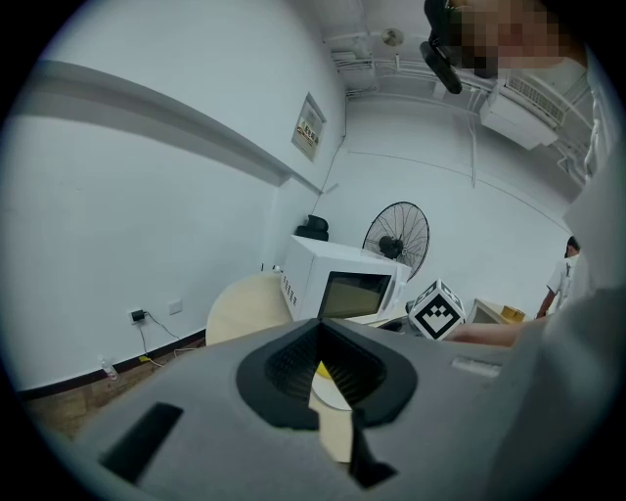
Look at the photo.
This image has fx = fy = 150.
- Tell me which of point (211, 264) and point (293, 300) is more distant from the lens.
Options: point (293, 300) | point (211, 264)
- point (211, 264)
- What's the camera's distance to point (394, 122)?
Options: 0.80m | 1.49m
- 1.49m
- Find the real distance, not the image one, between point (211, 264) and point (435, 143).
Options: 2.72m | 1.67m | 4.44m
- 2.72m
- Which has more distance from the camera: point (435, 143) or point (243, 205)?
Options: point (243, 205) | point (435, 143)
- point (435, 143)
